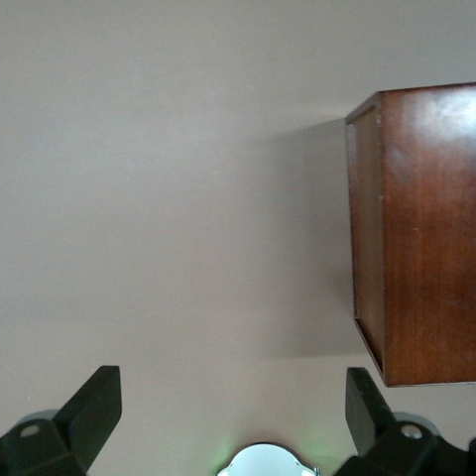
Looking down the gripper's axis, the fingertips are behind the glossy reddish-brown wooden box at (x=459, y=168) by 25.8 cm.
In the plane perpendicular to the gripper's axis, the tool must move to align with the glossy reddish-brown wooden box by 22.8 cm to the right and 12.0 cm up.
